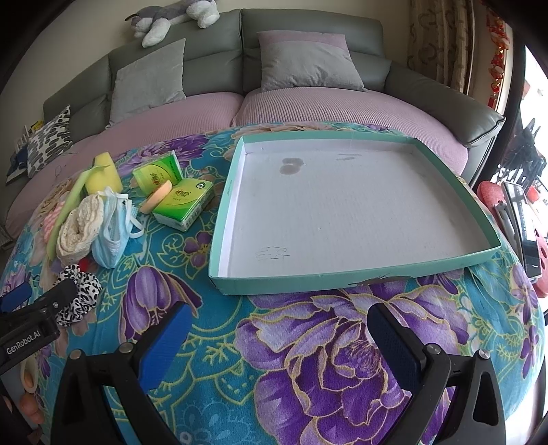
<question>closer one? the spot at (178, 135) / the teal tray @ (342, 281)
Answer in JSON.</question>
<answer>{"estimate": "teal tray @ (342, 281)"}</answer>
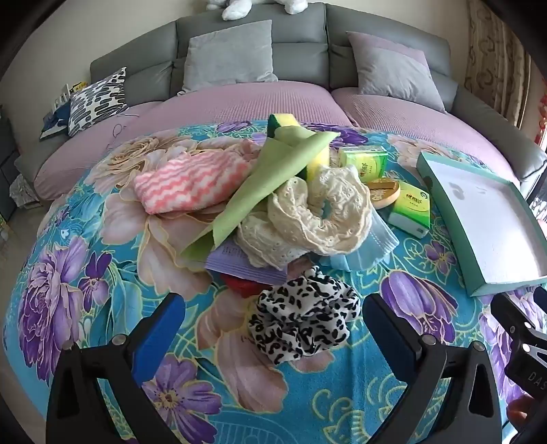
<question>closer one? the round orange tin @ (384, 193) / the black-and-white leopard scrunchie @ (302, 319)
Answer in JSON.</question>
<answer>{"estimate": "black-and-white leopard scrunchie"}</answer>
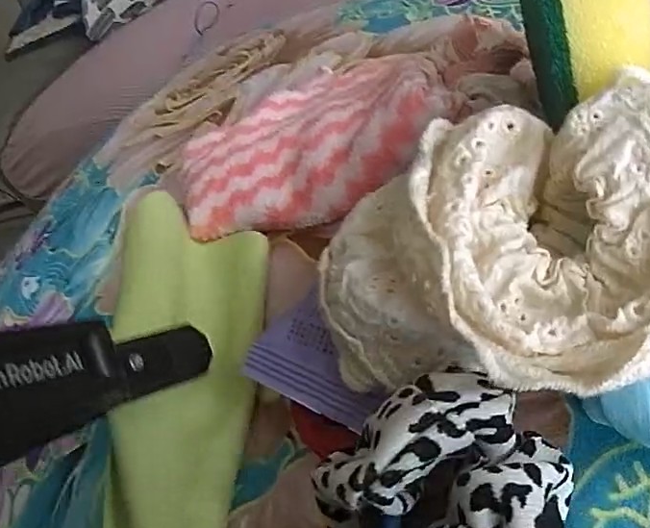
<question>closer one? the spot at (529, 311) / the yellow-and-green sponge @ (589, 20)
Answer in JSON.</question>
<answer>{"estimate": "spot at (529, 311)"}</answer>
